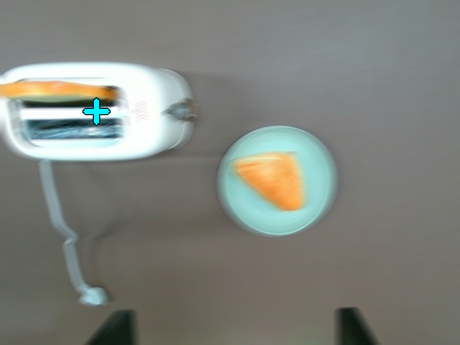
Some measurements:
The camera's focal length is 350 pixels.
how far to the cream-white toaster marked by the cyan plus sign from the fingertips My estimate: 39.9 cm.
